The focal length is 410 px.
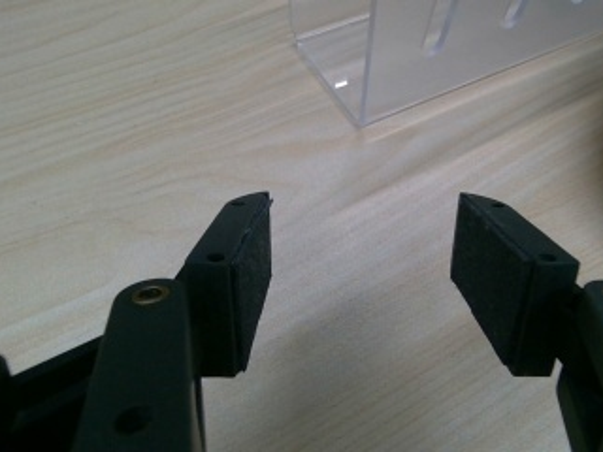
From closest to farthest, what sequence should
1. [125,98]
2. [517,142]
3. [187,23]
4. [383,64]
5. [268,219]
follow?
[268,219] → [383,64] → [517,142] → [125,98] → [187,23]

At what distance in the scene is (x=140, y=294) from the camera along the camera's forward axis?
0.243 feet

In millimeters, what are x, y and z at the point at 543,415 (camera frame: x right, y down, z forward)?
(72, 56, 115)

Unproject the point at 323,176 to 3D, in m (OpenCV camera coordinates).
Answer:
(0.009, -0.020, 0.162)

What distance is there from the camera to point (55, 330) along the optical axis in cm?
13.6

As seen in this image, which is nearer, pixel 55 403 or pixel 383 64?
pixel 55 403

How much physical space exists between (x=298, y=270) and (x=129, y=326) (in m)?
0.081

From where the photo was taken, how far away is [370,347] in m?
0.128

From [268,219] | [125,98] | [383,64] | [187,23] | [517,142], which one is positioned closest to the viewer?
[268,219]

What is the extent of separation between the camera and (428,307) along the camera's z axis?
133 millimetres

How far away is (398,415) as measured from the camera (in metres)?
0.118

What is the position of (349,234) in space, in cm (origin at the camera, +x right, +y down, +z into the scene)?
(1.8, 0.3, 14.8)

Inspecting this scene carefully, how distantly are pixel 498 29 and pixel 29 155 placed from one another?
0.195 meters

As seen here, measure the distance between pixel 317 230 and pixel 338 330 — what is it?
0.037m

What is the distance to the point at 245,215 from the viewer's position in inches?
3.66

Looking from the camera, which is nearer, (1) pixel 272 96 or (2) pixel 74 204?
(2) pixel 74 204

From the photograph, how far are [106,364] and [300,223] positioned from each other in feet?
0.325

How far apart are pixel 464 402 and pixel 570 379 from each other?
2.28 inches

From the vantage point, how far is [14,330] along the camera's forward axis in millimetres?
137

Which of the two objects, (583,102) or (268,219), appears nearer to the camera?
(268,219)

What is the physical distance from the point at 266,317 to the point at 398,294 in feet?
0.146

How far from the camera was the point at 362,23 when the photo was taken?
0.673ft

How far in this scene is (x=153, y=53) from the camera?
20.2 cm
